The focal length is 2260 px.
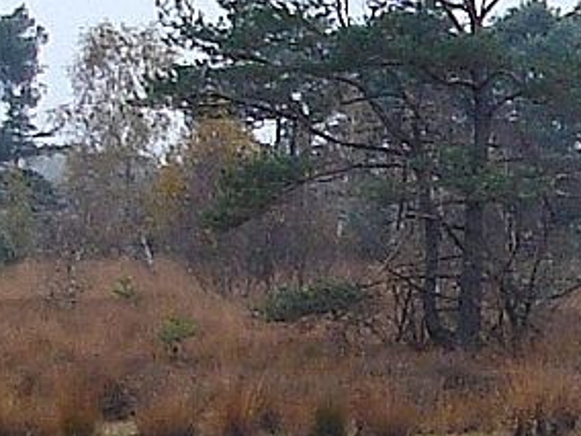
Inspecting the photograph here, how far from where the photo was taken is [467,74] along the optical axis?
2462 cm

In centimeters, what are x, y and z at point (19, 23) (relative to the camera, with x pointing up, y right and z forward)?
(542, -730, 6600)

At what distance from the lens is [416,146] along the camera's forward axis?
81.4 ft

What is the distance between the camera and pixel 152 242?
2039 inches

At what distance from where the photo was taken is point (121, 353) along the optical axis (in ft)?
83.6

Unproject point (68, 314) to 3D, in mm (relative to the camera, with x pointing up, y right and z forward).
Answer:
(-1301, -2881, 31650)

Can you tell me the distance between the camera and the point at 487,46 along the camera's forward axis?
2377 centimetres

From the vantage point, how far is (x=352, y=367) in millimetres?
23091

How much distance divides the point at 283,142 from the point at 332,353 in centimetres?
945

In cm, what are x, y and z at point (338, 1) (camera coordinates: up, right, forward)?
(235, 56, 2486)

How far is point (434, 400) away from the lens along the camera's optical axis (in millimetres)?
19441

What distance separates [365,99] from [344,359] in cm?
278

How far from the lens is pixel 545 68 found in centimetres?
2380

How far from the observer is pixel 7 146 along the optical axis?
63587 mm

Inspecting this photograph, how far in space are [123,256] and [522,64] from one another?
29701 millimetres
